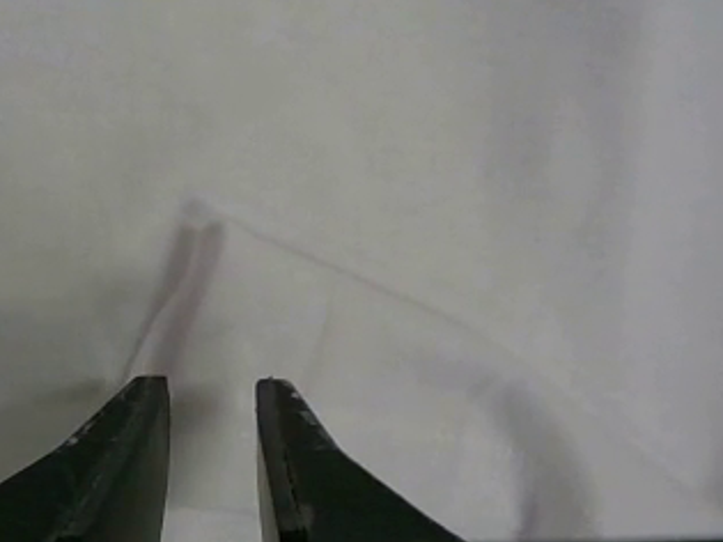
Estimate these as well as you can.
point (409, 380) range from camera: 200 millimetres.
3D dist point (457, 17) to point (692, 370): 133 millimetres.
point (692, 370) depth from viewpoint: 271 millimetres.
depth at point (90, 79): 146 millimetres.
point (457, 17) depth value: 198 millimetres.
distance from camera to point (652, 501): 258 millimetres.
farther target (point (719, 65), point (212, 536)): Point (719, 65).
